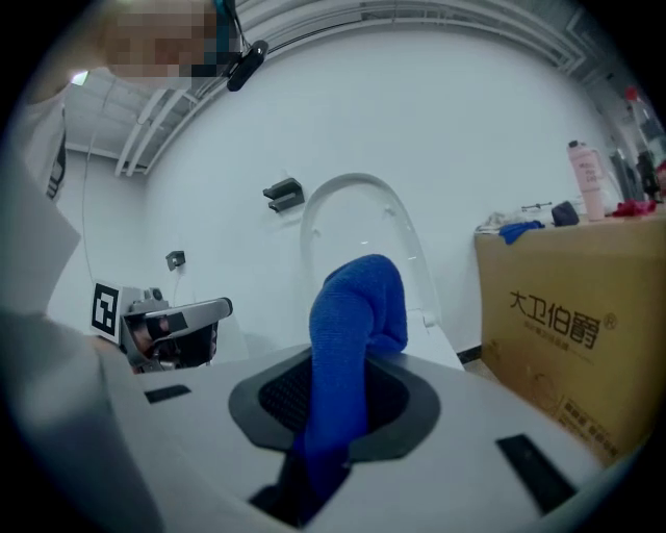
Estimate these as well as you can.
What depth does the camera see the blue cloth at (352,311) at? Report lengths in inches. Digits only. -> 3.7
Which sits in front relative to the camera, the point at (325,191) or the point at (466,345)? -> point at (325,191)
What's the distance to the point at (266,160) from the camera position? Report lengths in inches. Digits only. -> 29.5
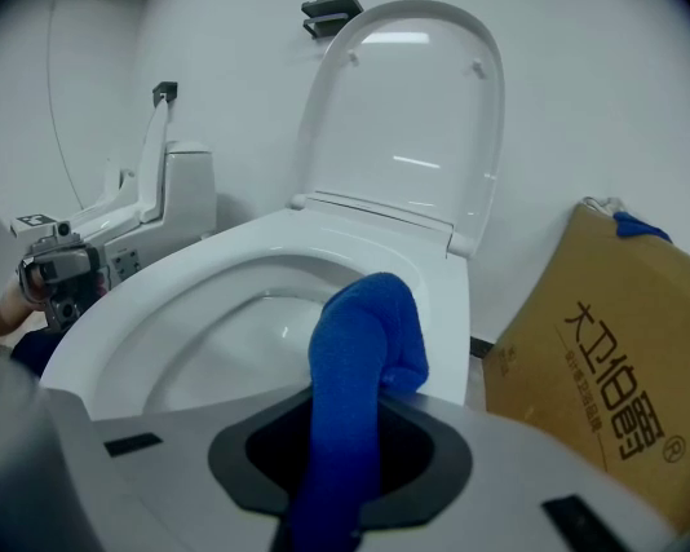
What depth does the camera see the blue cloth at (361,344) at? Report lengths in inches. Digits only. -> 3.3
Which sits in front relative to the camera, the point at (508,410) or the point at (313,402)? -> point at (313,402)
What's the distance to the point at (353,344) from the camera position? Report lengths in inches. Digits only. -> 3.3
